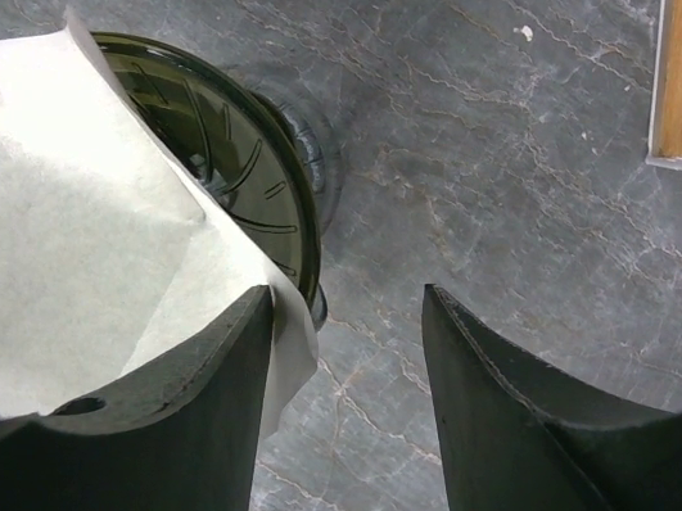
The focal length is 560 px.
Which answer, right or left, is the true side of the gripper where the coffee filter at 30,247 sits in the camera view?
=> Left.
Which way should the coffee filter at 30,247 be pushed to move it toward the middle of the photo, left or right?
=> Right.
